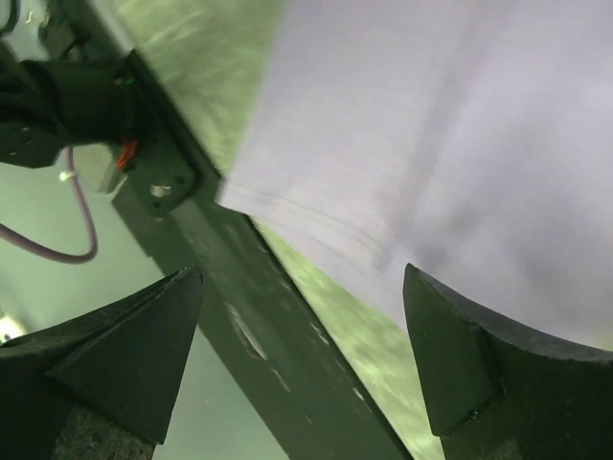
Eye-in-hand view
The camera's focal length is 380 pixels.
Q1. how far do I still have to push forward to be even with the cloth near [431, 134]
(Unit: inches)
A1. 3.8 in.

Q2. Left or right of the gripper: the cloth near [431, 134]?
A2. Right.

